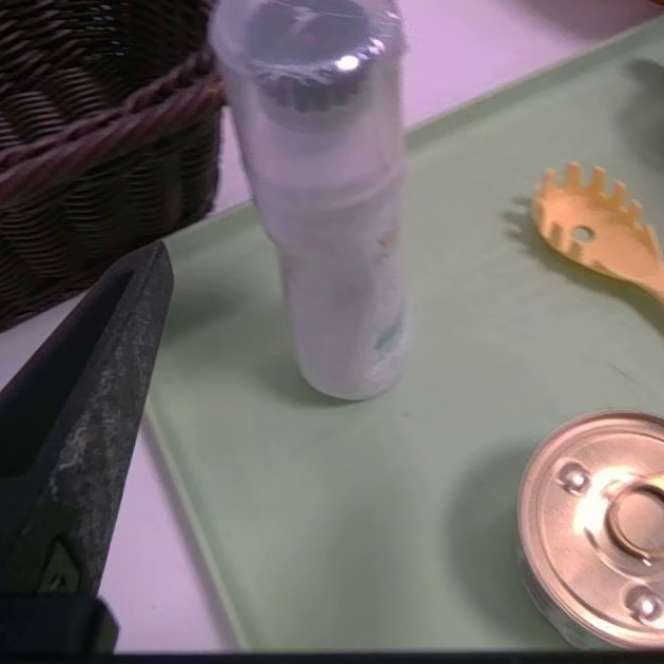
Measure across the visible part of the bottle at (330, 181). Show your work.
Real span ~ 3.8 cm
Edges: (254, 201), (404, 163)
Apparent span = sqrt((404 - 254)**2 + (201 - 163)**2) = 155 px
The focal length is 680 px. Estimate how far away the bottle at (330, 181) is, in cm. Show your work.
Distance from the camera = focal length * real span / apparent span = 680 * 3.8 / 155 = 16.7 cm
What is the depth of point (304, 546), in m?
0.23
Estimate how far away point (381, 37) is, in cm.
14.1
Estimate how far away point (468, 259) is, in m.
0.29
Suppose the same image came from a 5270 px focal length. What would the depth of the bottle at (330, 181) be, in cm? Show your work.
Distance from the camera = focal length * real span / apparent span = 5270 * 3.8 / 155 = 129.2 cm
